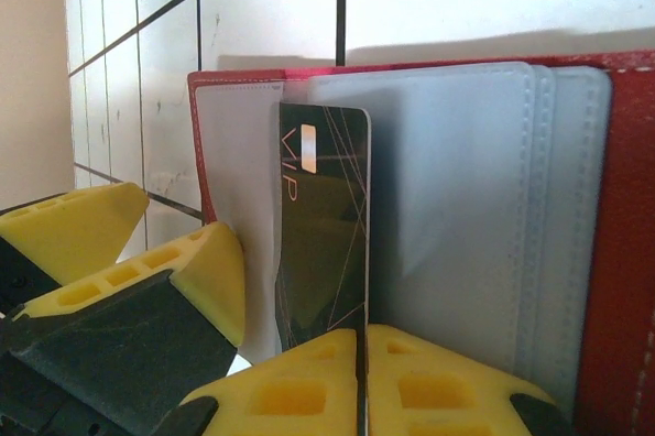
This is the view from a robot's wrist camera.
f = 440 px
The left/right displacement of the red card holder seen at (646, 279) relative to the tool tip is 3.9 cm right.
The left/right displacement of the black VIP credit card seen at (324, 141) relative to the tool tip is 0.8 cm left.
Ignoring sideways offset, the black VIP credit card seen at (324, 141) is ahead of the fingertips along the approach axis by 2.3 cm.
